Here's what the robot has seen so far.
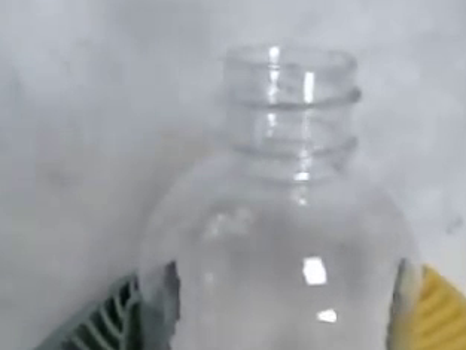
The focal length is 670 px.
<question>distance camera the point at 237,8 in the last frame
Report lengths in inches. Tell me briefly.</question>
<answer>5.2in or so.</answer>
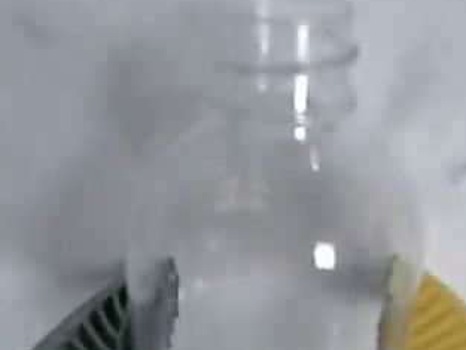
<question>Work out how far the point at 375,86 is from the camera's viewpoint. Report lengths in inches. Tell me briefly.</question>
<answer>Approximately 4.5in.</answer>
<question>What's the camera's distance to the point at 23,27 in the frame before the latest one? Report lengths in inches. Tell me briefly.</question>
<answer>About 5.4in.</answer>
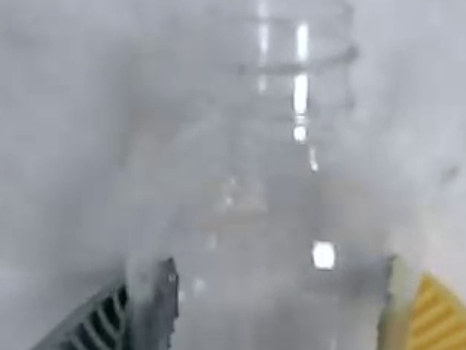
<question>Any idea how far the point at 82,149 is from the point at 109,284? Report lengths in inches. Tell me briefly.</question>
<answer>About 1.1in, straight-line.</answer>
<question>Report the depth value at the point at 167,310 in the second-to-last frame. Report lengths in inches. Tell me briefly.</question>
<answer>Approximately 5.3in.</answer>
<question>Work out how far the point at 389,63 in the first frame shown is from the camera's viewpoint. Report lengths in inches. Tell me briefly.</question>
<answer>5.1in from the camera.</answer>
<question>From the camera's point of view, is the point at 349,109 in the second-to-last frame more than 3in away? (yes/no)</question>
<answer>Yes.</answer>
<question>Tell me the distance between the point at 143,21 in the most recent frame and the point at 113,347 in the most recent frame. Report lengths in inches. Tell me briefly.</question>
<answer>Approximately 2.3in.</answer>
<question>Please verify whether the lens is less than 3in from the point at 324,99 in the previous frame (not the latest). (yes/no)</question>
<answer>No.</answer>
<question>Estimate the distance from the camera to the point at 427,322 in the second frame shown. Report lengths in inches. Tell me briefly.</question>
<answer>Looks like 4.9in.</answer>
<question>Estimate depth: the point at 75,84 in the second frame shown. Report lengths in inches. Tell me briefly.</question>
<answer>I'd say 4.5in.</answer>
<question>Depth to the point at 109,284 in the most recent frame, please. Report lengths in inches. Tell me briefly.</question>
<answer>Depth: 5.1in.</answer>
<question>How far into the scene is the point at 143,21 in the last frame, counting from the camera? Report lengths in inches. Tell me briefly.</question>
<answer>Roughly 4.4in from the viewpoint.</answer>
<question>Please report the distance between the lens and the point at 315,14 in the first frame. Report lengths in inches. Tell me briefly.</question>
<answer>Around 5.1in.</answer>
